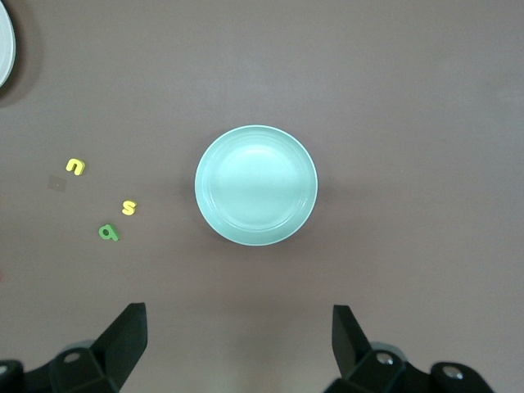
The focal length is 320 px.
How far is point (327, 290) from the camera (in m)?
0.581
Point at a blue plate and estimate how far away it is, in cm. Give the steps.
Location: (255, 180)
Edge pixels: (195, 185), (317, 185)
Span in pixels = 317 - 195 = 122 px
Actual span: about 19.8 cm
Distance from the camera = focal length * actual span / span in pixels = 320 * 19.8 / 122 = 51.9 cm
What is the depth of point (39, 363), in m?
0.596
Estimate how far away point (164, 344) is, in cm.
59.5
